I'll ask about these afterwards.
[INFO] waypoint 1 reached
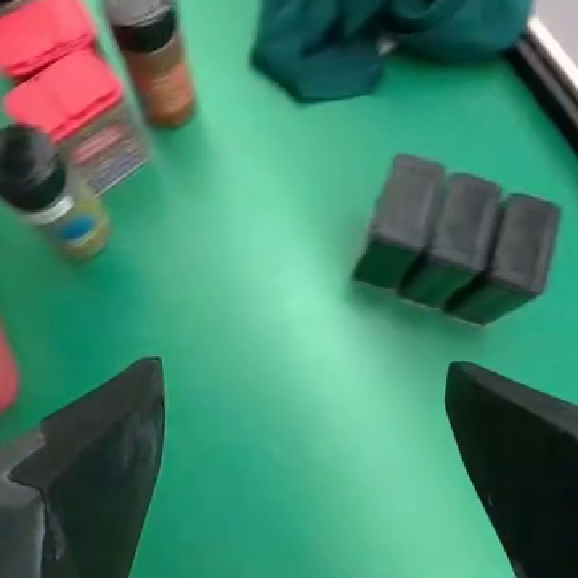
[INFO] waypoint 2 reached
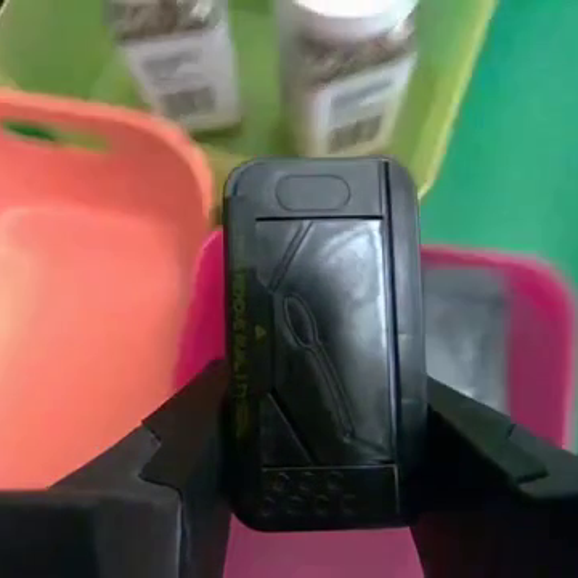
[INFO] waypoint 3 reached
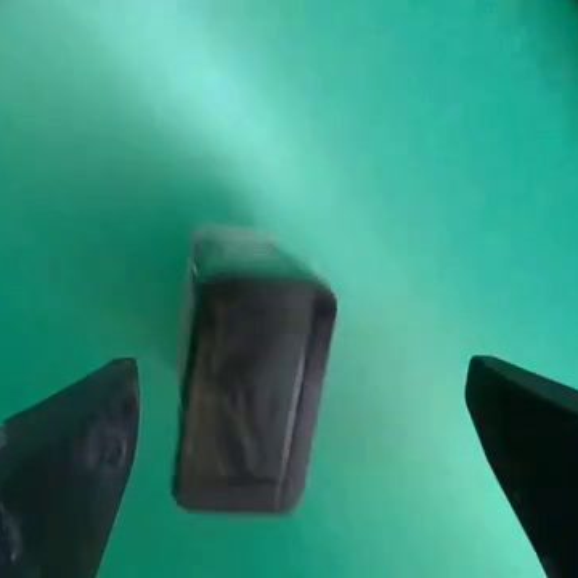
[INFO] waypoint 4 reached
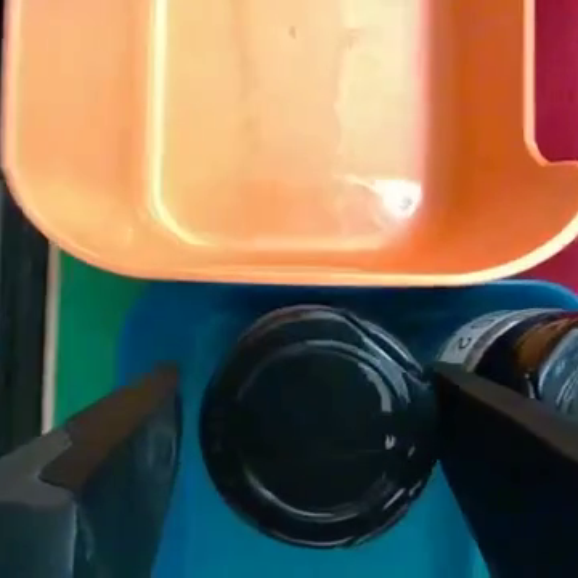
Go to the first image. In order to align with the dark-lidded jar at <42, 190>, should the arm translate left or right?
left
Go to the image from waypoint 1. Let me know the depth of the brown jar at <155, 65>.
The brown jar at <155, 65> sits about 13 inches away.
